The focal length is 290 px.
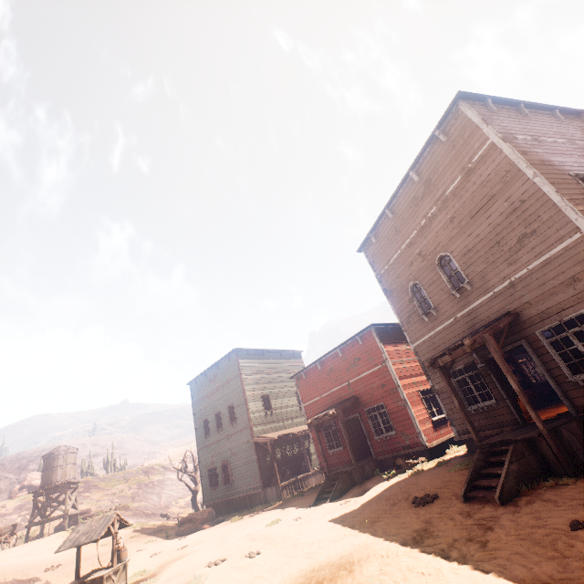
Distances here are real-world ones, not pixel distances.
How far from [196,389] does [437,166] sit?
26190 mm

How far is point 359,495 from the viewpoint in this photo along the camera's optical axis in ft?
38.9

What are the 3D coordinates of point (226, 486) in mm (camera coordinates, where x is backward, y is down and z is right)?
(-22453, 14980, -5017)

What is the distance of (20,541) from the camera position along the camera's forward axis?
2795 cm

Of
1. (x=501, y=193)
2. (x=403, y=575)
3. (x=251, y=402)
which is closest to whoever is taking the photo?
(x=403, y=575)

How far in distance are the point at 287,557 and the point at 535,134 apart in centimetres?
1541

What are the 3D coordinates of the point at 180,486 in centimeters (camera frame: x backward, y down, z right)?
(-4134, 2758, -1583)

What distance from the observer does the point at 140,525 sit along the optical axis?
24.8m

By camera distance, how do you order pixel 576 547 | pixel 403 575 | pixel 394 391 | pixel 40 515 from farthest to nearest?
pixel 40 515 > pixel 394 391 > pixel 403 575 > pixel 576 547

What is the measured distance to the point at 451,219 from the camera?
36.6 ft

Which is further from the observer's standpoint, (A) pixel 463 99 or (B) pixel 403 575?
(A) pixel 463 99

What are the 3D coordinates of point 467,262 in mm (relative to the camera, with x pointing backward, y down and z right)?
(-10719, -1089, 6448)

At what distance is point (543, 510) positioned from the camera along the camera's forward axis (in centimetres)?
573

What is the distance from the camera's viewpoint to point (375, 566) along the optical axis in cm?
572

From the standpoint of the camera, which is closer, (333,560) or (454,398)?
(333,560)

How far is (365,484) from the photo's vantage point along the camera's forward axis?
43.8 feet

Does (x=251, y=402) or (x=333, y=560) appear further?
(x=251, y=402)

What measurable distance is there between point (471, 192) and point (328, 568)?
38.2ft

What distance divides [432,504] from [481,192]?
9896 millimetres

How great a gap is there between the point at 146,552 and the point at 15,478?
6744 centimetres

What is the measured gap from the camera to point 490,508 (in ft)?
21.8

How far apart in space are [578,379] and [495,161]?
684 cm

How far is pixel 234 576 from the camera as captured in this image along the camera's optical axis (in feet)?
25.4
